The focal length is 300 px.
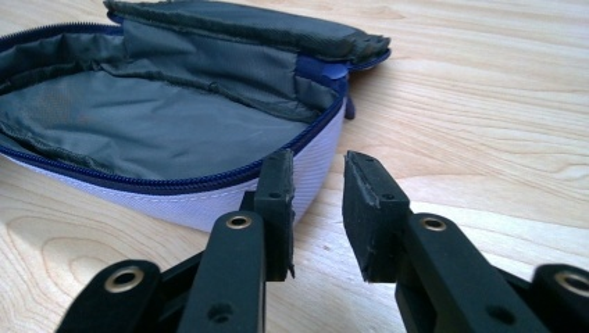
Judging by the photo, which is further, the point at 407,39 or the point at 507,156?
the point at 407,39

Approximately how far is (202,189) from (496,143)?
0.537ft

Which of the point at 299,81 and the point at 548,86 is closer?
the point at 299,81

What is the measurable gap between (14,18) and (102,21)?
0.105 metres

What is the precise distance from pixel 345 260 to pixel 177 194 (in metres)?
0.078

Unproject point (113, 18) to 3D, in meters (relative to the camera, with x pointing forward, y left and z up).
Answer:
(0.229, 0.138, 0.113)

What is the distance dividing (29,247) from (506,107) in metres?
0.281

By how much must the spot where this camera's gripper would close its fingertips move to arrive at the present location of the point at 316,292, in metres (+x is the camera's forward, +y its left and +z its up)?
(0.016, -0.001, -0.047)

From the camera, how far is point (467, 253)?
2.43 inches

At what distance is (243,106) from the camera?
19.3 centimetres

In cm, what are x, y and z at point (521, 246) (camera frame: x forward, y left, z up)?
(13.4, -10.2, -3.6)

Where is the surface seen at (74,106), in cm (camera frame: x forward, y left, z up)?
(20.3, 14.9, 4.1)

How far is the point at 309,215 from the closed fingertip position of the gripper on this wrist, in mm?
43

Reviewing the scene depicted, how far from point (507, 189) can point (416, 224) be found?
0.114 metres

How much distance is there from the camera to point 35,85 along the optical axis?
0.666ft

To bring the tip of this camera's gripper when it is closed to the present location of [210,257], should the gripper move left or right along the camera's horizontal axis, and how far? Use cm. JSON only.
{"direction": "left", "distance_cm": 2.6}

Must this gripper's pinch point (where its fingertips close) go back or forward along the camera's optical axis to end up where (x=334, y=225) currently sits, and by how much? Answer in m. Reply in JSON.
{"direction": "forward", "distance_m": 0.034}

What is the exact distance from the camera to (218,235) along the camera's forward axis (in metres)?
0.066

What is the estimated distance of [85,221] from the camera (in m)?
0.158

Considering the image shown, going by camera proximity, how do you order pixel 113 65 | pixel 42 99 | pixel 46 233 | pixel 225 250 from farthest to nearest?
pixel 113 65 → pixel 42 99 → pixel 46 233 → pixel 225 250

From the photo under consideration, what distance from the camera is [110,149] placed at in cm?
17.8

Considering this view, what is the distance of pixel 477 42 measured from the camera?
23.7 centimetres

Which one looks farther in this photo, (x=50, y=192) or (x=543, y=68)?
(x=543, y=68)

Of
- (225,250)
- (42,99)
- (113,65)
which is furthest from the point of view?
(113,65)

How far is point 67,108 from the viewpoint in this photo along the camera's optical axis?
0.200m

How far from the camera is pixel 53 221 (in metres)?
0.160

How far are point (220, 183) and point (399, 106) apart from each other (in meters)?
0.141
